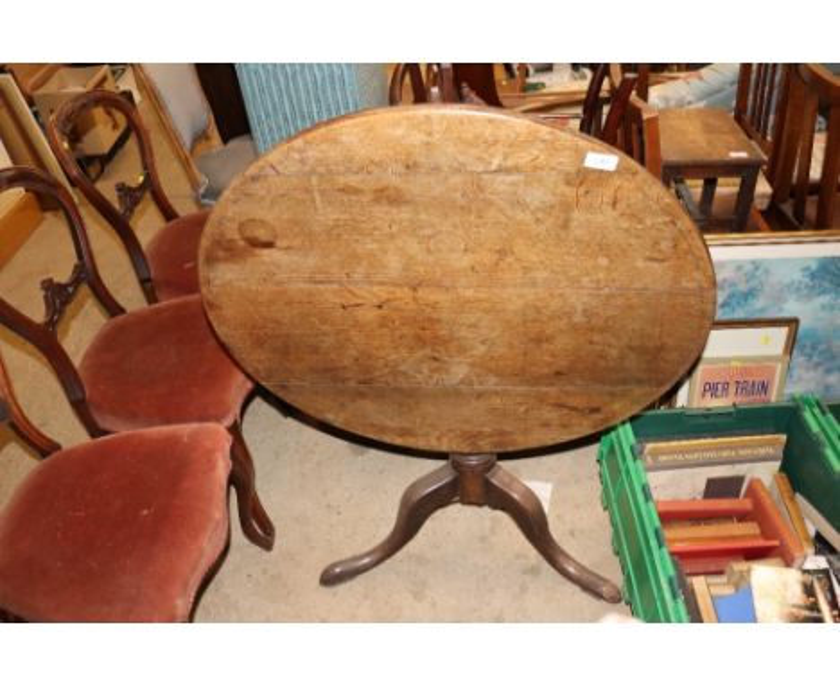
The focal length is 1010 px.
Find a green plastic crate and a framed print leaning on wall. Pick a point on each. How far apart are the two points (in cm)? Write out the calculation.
Green plastic crate: pixel (638, 496), depth: about 184.3 cm
Framed print leaning on wall: pixel (742, 363), depth: about 210.8 cm
Offset across the image: about 36.3 cm
Depth offset = 210.8 - 184.3 = 26.5 cm
Straight-line distance = sqrt(offset across the image^2 + depth offset^2) = sqrt(36.3^2 + 26.5^2) = 44.9 cm
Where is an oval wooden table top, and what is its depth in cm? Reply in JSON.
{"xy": [455, 279], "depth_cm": 147.2}
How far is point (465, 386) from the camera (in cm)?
159.1
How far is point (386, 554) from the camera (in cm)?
202.3
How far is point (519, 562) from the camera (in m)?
2.058
